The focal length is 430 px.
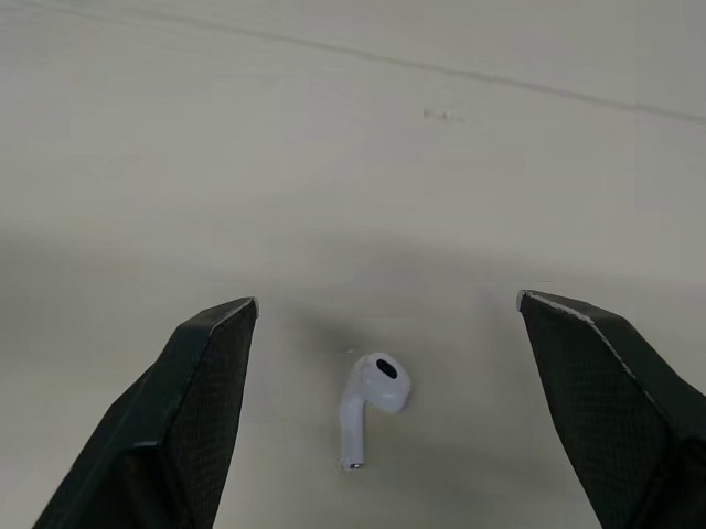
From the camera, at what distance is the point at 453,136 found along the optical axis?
0.510ft

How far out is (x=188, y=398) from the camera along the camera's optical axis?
0.063m

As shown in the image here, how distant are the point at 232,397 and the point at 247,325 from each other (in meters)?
0.017

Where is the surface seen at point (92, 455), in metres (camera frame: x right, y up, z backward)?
(-0.035, -0.025, -0.057)

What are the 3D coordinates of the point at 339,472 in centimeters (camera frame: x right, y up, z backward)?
(-0.4, -4.9, -10.2)

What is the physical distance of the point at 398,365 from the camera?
4.35 inches

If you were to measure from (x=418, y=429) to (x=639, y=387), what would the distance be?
56 millimetres

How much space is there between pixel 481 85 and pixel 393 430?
0.131m

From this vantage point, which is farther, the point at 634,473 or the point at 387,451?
the point at 387,451

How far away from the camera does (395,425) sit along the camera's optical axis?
0.107 metres

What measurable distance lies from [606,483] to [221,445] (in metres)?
0.064

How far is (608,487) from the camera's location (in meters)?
0.068

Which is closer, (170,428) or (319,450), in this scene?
(170,428)

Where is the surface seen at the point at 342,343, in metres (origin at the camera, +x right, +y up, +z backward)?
(-0.003, -0.021, -0.115)

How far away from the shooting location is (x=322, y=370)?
112 millimetres

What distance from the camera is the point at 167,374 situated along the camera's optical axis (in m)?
0.065

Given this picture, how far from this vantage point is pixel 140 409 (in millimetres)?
60

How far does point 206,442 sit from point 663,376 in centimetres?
7.1

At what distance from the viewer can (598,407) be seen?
69mm

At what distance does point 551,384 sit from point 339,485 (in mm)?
53

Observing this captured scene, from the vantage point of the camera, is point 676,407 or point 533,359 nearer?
point 676,407
